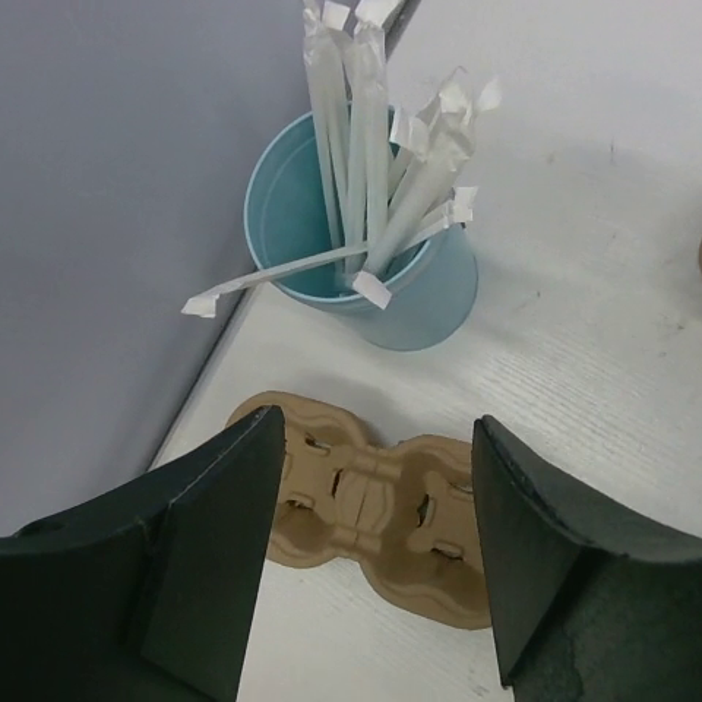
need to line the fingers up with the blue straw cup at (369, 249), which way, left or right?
left
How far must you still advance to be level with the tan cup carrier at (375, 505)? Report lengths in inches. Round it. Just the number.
3
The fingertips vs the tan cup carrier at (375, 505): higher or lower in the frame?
higher
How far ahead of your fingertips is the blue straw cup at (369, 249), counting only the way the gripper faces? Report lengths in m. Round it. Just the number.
0.16
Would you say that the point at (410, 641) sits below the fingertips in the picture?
yes
